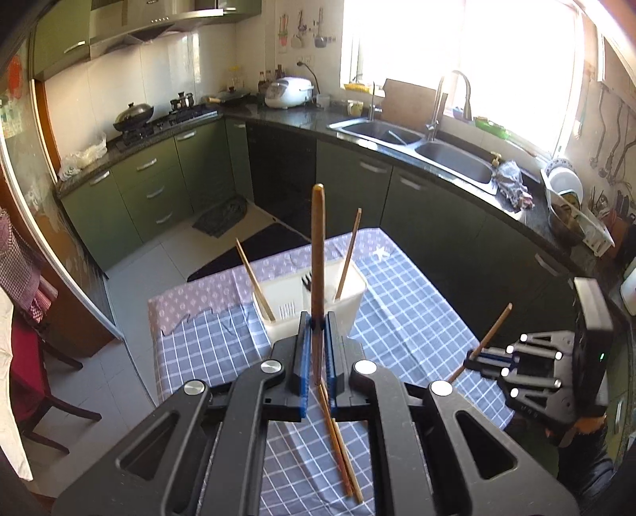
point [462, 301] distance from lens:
0.95 m
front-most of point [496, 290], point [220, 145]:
point [496, 290]
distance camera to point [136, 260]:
1.50 m
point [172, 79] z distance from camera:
1.31 m
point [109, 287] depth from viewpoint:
1.30 m
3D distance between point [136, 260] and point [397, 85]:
2.13 m
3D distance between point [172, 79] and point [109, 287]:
1.69 m
